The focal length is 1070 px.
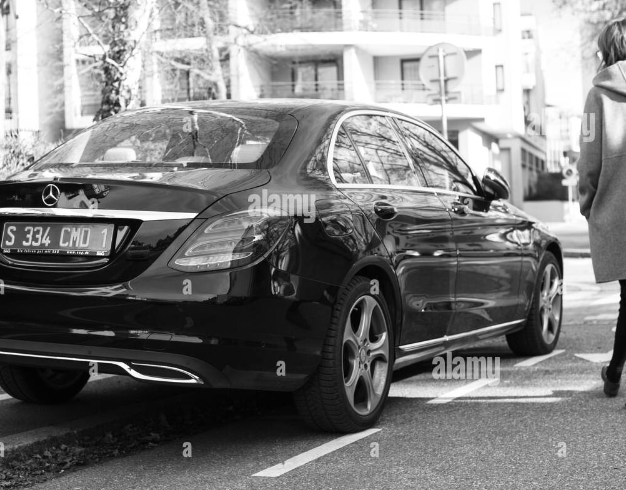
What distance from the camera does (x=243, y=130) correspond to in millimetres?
5008

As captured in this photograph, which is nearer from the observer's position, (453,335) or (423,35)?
(453,335)

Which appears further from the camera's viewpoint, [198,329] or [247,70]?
[247,70]

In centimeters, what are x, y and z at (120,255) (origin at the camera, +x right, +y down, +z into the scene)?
(-78, 4, 432)

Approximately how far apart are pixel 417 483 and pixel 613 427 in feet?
4.60

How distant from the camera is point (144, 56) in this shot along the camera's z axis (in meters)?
15.5

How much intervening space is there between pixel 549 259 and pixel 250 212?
366cm

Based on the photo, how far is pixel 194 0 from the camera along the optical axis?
2311 centimetres

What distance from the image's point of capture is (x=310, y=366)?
15.0ft

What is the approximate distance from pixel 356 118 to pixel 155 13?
29.5ft

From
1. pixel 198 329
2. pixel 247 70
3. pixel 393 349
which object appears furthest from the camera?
pixel 247 70

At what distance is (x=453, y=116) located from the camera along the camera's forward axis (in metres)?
45.6

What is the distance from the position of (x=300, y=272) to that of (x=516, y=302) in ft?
8.97

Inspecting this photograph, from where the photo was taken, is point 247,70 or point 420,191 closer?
point 420,191

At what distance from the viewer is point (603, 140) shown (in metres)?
5.53

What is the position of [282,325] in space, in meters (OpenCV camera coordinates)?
(-0.13, 0.33, 4.42)

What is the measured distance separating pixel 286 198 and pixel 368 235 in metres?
0.58

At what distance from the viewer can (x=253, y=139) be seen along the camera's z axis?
16.2ft

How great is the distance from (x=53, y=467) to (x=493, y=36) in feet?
145

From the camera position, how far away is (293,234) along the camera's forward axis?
4531 millimetres

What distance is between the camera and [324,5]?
46755 millimetres

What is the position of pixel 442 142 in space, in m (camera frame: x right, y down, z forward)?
(0.79, -0.62, 6.53)

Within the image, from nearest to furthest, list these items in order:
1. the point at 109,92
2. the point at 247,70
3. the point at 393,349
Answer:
1. the point at 393,349
2. the point at 109,92
3. the point at 247,70
